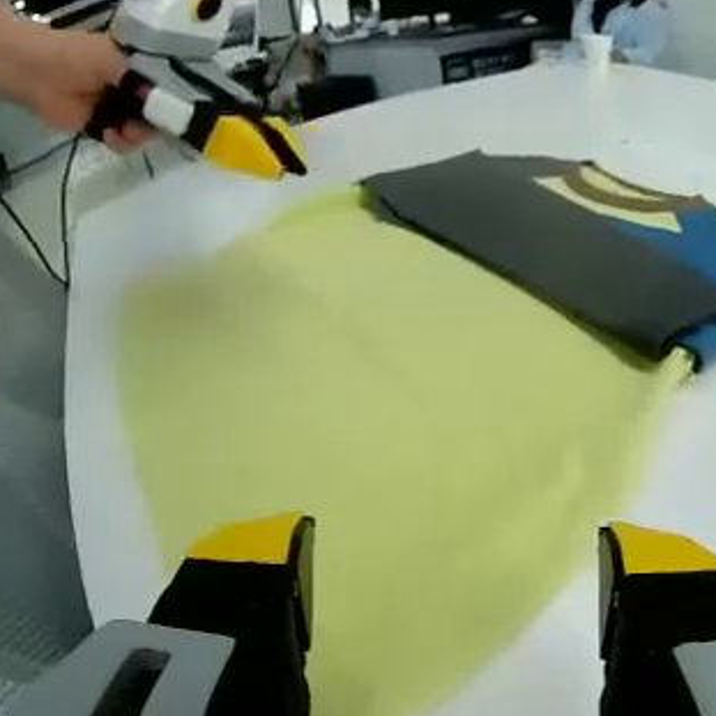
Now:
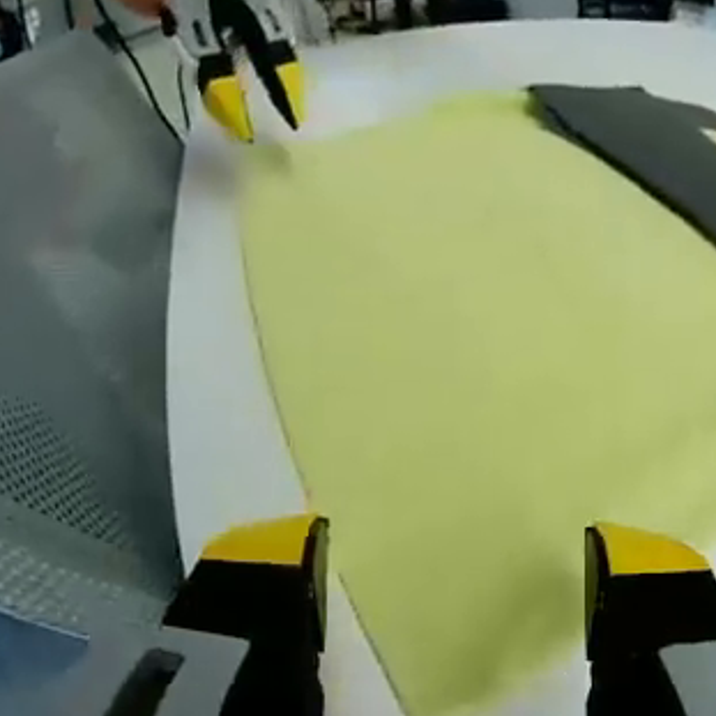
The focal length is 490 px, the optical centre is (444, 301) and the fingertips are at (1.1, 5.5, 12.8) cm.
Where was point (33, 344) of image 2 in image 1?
out of view
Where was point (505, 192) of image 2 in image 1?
[335, 295]
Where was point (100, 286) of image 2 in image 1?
[19, 431]
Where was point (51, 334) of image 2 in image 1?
out of view
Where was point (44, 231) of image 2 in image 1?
out of view
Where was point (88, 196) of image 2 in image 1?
[1, 344]
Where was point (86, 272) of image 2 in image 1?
[6, 419]
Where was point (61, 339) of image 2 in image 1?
out of view
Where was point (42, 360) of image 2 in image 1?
out of view
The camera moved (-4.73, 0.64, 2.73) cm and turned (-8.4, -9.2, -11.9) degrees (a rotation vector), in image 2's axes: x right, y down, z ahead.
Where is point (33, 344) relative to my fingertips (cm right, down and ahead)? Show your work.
Same point in image 1: out of view, so can't triangulate
Estimated depth ≈ 14.1 cm
Right of the camera ≈ -16.1 cm
Down from the camera ≈ 1.7 cm
Offset = (right, down, depth) − fingertips = (-16.1, 1.7, 14.1) − (1.1, 5.5, 12.8) = (-17.2, -3.8, 1.3) cm
Between the fingers? no
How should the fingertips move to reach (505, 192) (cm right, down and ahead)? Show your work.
Same point in image 1: (335, 295)
Lens distortion: small
Without the rotation = (335, 295) rotated by (8.4, 9.2, 11.9) degrees = (425, 210)
Parallax in x = 425 − 505 = -80 px
Pixels from centre = 425 − 444 = -19 px
Depth = (focal length × move right − pixels from centre × move ahead) / parallax = (490 × (-4.73) − (-19) × 2.73) / (-80) = (-2317.7 − (-51.87)) / (-80) = -2265.83 / (-80) = 28.3 cm
Right of the camera ≈ 3.6 cm
Down from the camera ≈ -6.5 cm
Offset = (right, down, depth) − fingertips = (3.6, -6.5, 28.3) − (1.1, 5.5, 12.8) = (2.5, -12.0, 15.5) cm
Between the fingers? no
